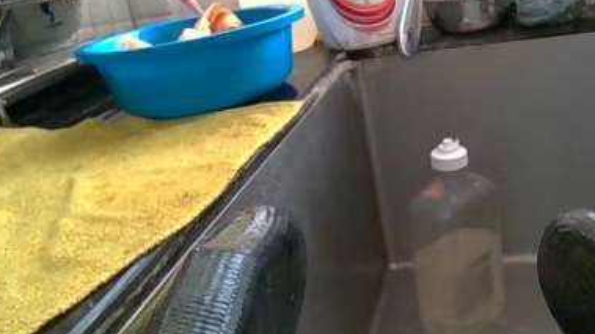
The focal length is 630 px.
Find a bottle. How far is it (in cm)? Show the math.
Position in the image: (454, 242)
Edge pixels: (410, 244), (501, 237)
Apparent span = √((501 − 410)² + (244 − 237)²) = 91 px
Real span ≈ 7.4 cm
Depth = focal length × real span / apparent span = 630 × 7.4 / 91 = 51.2 cm
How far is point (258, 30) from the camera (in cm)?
41.4
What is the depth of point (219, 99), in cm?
42.7
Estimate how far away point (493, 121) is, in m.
0.556
